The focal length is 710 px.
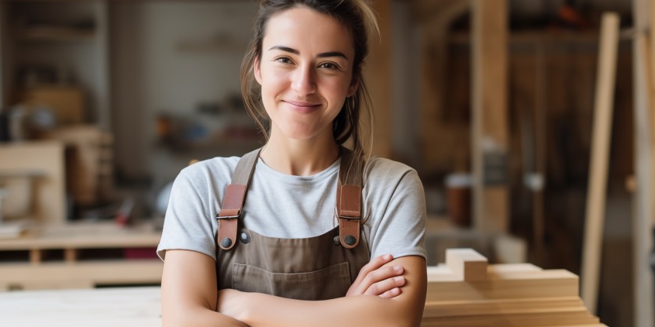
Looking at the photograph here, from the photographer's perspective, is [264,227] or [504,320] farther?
[504,320]

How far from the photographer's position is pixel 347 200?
161cm

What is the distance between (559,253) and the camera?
21.2 feet

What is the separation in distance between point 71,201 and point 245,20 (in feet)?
10.7

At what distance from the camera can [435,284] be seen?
1.99m

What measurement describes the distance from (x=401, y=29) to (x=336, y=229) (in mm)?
6683

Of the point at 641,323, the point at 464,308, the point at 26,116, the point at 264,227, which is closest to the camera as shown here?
the point at 264,227

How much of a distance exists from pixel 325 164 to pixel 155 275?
2.19 metres

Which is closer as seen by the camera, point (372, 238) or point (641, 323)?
point (372, 238)

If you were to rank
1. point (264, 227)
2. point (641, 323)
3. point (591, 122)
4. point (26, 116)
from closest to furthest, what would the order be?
1. point (264, 227)
2. point (641, 323)
3. point (26, 116)
4. point (591, 122)

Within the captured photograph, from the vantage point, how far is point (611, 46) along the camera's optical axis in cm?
319

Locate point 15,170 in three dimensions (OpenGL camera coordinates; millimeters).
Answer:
(-2142, -52, -4985)

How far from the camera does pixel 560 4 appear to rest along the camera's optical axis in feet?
23.4

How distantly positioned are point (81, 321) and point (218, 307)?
721 mm

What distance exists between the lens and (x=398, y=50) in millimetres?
7991

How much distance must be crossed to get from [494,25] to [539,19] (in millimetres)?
2433

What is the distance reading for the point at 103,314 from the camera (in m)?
2.11

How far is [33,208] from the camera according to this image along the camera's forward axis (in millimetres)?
5023

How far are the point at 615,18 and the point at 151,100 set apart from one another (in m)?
5.87

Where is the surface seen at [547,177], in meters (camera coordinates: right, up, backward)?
(2.10, -0.14, -6.64)

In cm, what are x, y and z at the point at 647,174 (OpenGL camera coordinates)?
(139, -5, -300)

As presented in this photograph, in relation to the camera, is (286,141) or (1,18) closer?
(286,141)

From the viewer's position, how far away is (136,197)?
25.7 ft
